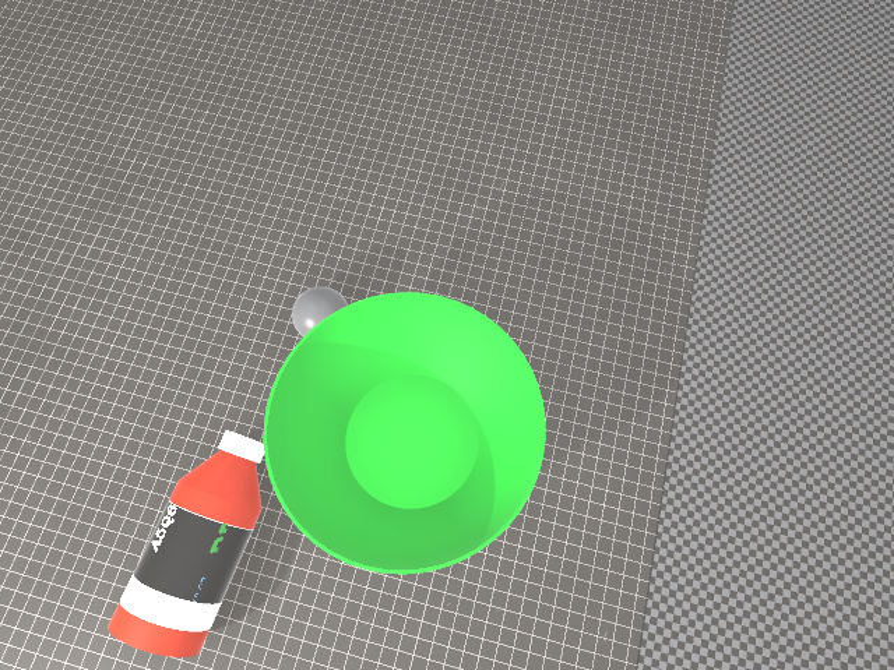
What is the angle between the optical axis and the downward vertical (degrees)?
18 deg

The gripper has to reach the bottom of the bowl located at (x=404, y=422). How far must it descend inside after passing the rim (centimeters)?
7.4 cm

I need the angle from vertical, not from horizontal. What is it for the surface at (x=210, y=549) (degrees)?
54 deg

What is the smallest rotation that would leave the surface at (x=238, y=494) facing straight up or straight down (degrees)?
51 deg

